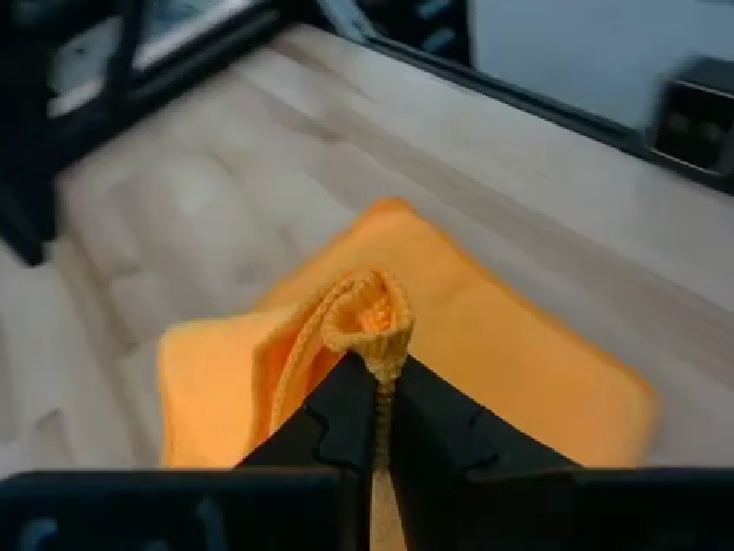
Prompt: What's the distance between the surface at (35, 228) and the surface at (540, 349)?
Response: 232 millimetres

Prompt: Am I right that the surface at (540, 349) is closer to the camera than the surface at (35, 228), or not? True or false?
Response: False

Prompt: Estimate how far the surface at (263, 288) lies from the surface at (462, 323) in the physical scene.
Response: 126 millimetres

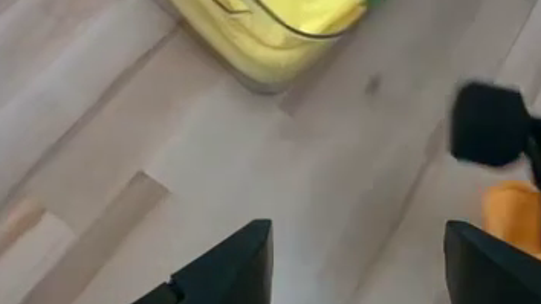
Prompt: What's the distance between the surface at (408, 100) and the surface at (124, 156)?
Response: 219 millimetres

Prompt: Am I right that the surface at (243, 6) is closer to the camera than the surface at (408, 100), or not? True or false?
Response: True

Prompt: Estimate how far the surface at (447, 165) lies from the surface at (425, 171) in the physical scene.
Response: 21 millimetres

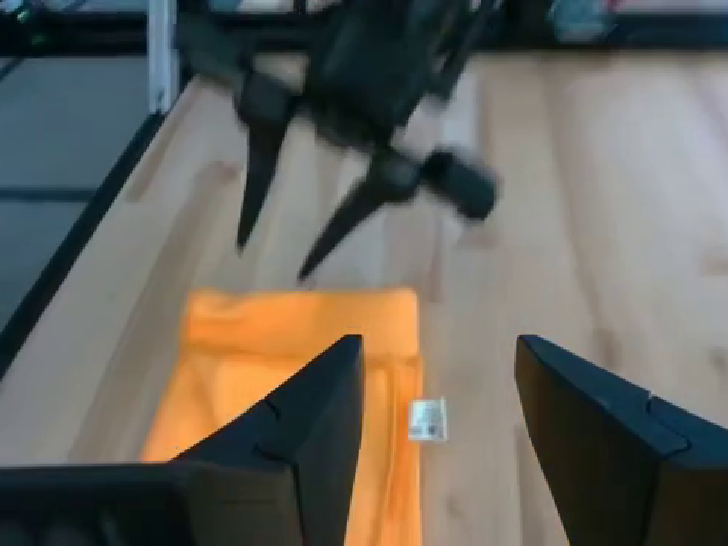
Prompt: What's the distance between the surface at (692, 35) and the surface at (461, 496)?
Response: 532 millimetres

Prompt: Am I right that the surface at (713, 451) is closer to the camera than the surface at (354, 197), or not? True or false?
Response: True

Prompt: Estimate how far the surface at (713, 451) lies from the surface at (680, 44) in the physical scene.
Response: 593 millimetres

